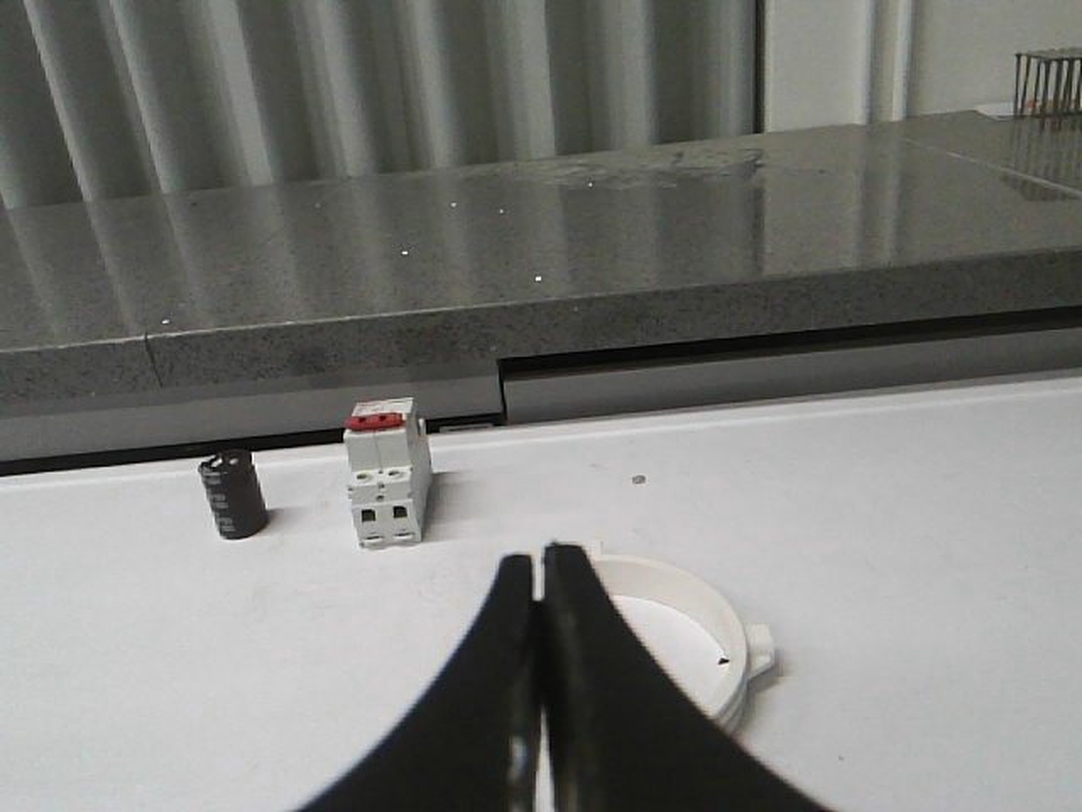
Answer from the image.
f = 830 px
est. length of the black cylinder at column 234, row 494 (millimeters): 53
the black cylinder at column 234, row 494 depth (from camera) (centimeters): 48.9
